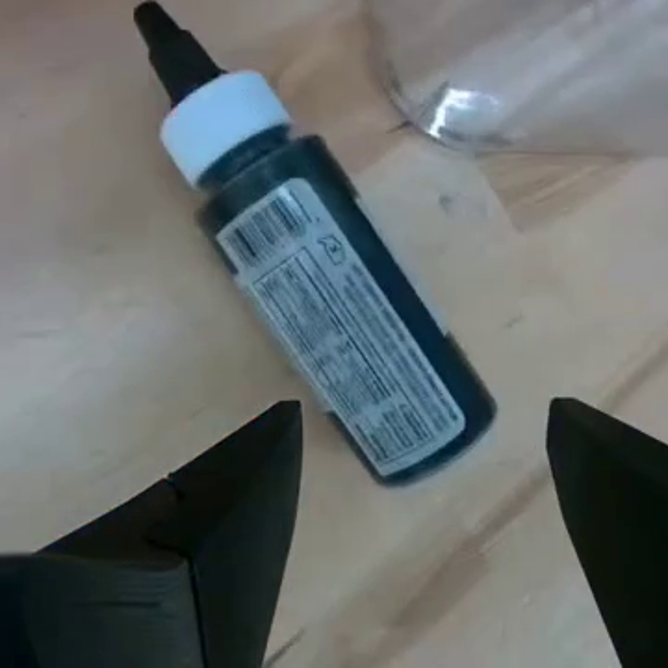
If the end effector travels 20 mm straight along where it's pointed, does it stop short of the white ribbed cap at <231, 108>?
Yes.
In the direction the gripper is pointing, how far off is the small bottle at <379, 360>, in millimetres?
Close to 20 mm.
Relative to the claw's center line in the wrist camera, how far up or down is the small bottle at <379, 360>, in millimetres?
You need 5 mm up.
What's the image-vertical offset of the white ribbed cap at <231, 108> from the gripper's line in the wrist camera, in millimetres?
It's 55 mm up.
